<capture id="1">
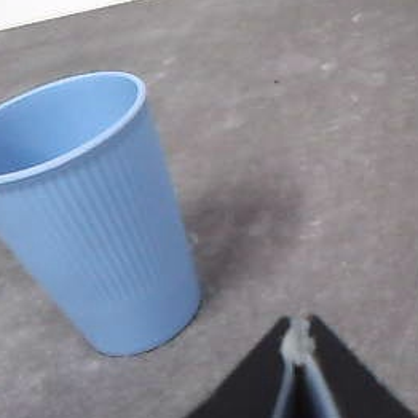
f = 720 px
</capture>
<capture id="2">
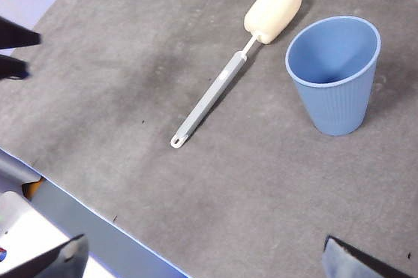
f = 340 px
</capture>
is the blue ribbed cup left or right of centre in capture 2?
right
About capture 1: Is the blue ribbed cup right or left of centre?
left
